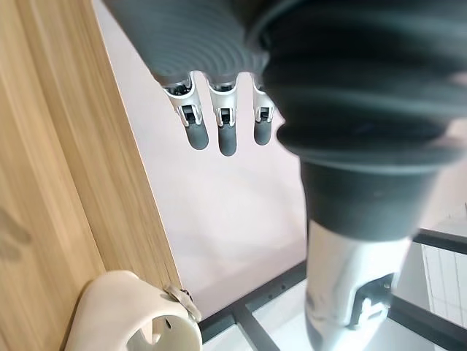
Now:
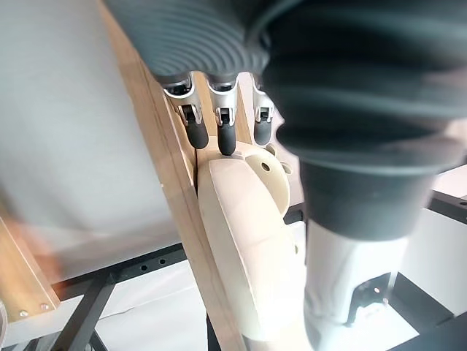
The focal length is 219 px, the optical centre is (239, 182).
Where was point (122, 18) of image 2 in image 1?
on the gripper
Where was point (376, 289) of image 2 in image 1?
on the gripper
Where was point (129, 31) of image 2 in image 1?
on the gripper
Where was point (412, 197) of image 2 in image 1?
on the gripper
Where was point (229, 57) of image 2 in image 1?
on the gripper
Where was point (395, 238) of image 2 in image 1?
on the gripper
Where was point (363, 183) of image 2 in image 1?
on the gripper
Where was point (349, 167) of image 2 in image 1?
on the gripper
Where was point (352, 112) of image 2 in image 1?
on the gripper
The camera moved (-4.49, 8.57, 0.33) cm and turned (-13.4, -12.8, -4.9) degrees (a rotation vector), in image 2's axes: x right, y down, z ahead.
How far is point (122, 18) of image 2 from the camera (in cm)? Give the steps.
In image 1: it moves with the camera, so can't triangulate
Depth by eye ≈ 5.7 cm
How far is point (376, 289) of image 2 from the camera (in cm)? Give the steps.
In image 1: it moves with the camera, so can't triangulate
Depth by eye ≈ 6.5 cm
